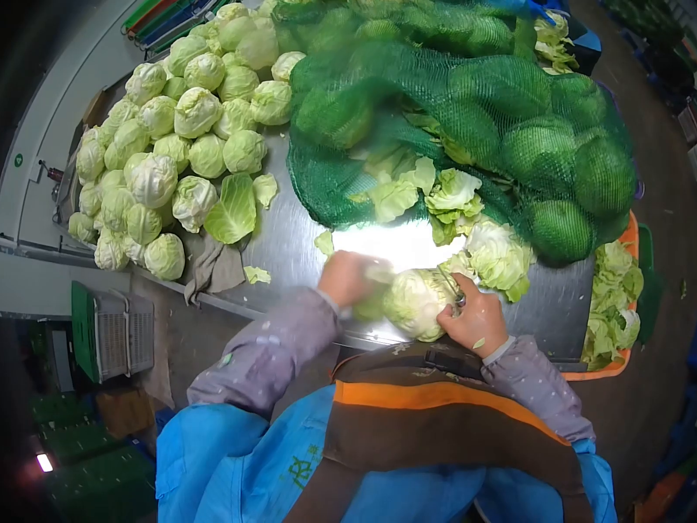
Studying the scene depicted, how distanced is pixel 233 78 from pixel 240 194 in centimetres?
32.8

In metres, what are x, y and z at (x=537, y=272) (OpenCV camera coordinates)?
(0.379, 0.025, 0.442)

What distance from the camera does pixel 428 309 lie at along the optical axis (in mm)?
365

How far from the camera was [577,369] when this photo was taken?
36.0 cm

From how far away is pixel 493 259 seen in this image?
449 mm

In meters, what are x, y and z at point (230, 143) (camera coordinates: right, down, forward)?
(-0.266, -0.256, 0.512)

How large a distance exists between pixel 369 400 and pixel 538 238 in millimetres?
397

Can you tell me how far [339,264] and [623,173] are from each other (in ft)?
1.505

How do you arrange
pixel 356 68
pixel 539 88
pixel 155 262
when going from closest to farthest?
pixel 539 88, pixel 356 68, pixel 155 262

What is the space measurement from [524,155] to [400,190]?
0.763ft

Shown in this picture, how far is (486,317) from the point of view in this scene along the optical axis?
1.011ft

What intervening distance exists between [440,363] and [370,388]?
10.9 cm

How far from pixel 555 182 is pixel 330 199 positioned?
15.56 inches

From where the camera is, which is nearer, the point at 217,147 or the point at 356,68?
the point at 356,68

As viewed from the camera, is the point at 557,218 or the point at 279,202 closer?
the point at 557,218

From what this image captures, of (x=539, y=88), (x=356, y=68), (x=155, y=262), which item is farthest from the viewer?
(x=155, y=262)

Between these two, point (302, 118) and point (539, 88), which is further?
point (302, 118)

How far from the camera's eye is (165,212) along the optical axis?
0.592 meters

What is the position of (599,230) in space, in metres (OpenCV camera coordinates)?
(0.420, -0.051, 0.301)

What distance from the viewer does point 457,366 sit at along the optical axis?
1.005 ft

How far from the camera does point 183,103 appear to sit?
1.465 ft

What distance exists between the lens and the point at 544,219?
0.359 meters

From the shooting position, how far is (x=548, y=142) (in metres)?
0.304
